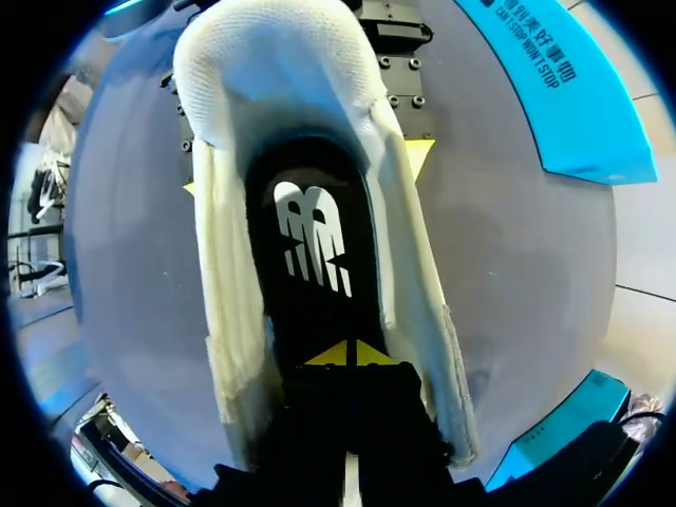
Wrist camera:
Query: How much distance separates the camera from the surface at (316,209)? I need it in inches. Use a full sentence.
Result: The distance between the lens and the surface at (316,209) is 3.9 in.
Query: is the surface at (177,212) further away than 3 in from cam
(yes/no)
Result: Yes.
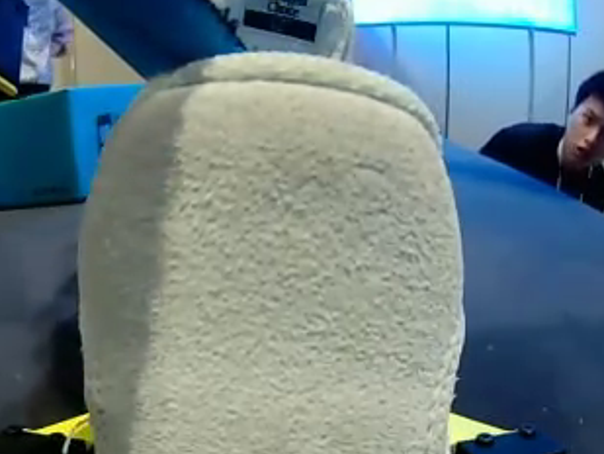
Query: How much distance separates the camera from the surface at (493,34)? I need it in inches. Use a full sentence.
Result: The distance between the lens and the surface at (493,34) is 74.9 in.
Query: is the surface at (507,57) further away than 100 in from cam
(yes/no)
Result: No.
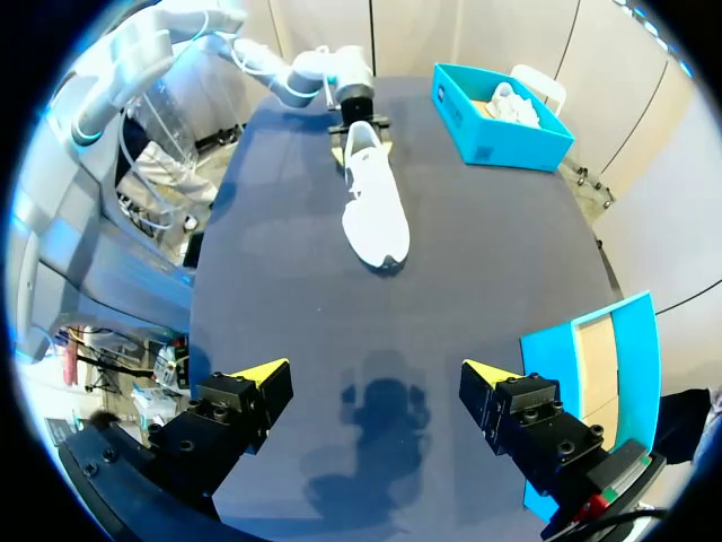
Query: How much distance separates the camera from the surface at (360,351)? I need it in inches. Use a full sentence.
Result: The distance between the lens and the surface at (360,351) is 14.4 in.
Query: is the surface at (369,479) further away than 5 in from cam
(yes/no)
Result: Yes.
